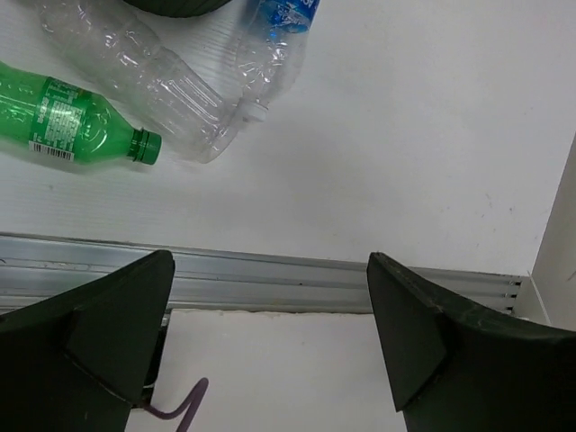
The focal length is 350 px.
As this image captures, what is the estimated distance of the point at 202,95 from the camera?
1.184ft

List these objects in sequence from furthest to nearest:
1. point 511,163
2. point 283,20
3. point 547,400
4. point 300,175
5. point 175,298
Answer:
1. point 511,163
2. point 300,175
3. point 175,298
4. point 283,20
5. point 547,400

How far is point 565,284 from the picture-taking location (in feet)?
2.438

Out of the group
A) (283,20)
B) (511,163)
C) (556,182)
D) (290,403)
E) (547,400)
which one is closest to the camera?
(547,400)

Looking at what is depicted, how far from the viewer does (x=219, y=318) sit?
42.9cm

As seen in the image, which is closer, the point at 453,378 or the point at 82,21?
the point at 453,378

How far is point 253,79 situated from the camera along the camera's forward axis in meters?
0.386

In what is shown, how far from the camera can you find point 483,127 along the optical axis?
1.893ft

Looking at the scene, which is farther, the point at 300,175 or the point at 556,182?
the point at 556,182

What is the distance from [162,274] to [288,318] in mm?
362

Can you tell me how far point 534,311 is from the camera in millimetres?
787

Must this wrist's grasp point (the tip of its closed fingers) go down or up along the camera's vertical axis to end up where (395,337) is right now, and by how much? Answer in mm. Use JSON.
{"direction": "down", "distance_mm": 21}

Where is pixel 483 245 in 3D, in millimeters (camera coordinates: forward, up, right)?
(651, -48, 376)

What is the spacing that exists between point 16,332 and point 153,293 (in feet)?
0.213

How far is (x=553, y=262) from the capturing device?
30.19 inches

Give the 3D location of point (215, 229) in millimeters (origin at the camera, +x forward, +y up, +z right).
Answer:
(407, -11, -75)

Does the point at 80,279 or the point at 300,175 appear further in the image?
the point at 300,175

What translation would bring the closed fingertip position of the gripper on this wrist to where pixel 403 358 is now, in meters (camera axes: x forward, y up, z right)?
(-0.043, -0.026, 0.043)

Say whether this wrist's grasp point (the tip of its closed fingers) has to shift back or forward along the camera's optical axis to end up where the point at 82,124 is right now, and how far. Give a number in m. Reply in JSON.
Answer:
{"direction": "forward", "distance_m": 0.127}

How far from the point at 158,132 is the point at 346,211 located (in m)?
0.262

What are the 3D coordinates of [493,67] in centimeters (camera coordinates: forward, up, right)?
(55.5, 24.1, 33.8)

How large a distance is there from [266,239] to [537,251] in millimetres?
650

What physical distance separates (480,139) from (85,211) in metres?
0.585

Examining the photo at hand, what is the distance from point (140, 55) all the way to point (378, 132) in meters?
0.313

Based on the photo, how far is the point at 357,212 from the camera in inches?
19.48

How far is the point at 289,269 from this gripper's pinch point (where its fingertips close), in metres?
0.321

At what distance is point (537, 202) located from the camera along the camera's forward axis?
27.75 inches
